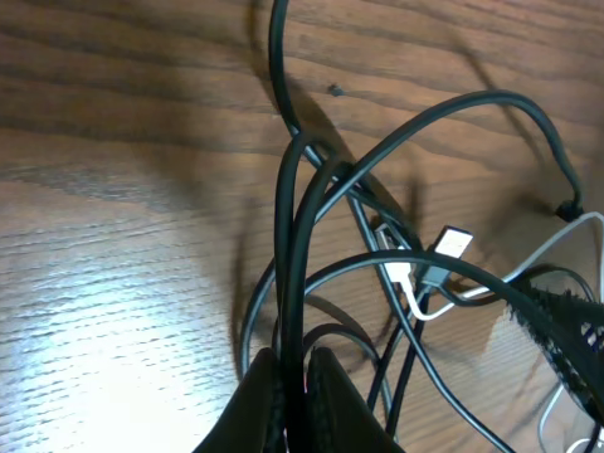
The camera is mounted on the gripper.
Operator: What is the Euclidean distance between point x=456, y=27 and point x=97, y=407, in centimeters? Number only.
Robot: 21.4
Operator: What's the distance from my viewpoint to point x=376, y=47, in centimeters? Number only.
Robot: 16.6
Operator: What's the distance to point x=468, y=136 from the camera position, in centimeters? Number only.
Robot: 20.7
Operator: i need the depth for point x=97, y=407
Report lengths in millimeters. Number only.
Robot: 140
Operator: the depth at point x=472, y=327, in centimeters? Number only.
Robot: 25.1
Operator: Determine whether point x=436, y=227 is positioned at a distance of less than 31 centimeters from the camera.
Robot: Yes
